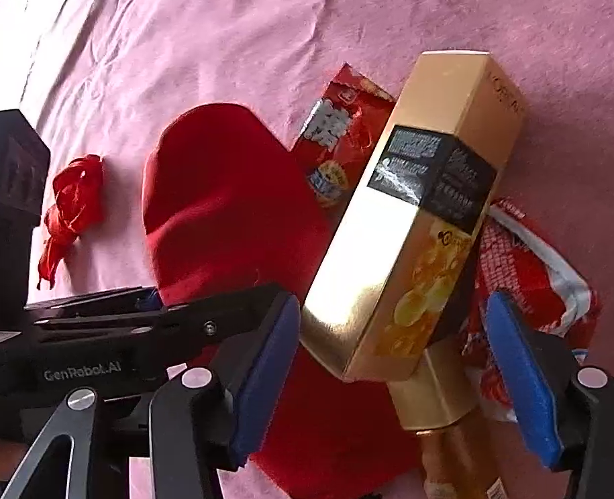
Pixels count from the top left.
Q: please estimate depth for the gold carton near x=422, y=214
[centimeters] Reply in plain English.
A: Roughly 12.9 cm from the viewpoint.
Q: Which is nearer to the camera, would you say: point x=268, y=218 or point x=341, y=351? Reply in plain English.
A: Point x=341, y=351, I think.
Q: Can you tell how far point x=264, y=406 is from the camera in centimeters? Reply in plain English.
A: I'd say 9.0 cm.
Q: Please report the distance between the lens and point x=471, y=13. [centimeters] Reply in plain English.
A: I'd say 16.0 cm.
Q: Is it more than 53 cm from the camera to the crumpled red ribbon near x=70, y=207? Yes or no?
A: No
